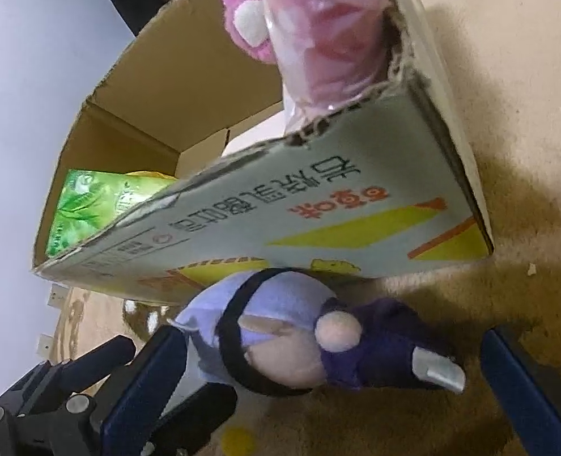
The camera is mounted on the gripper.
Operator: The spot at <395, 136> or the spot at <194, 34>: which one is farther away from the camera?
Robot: The spot at <194, 34>, it's more distant.
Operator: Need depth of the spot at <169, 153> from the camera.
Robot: The depth is 30.4 cm.
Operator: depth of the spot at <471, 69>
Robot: I'd estimate 16.1 cm.
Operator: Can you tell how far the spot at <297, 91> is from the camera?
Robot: The spot at <297, 91> sits about 6.5 cm away.
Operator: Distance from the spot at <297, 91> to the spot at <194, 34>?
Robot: The distance is about 16.5 cm.
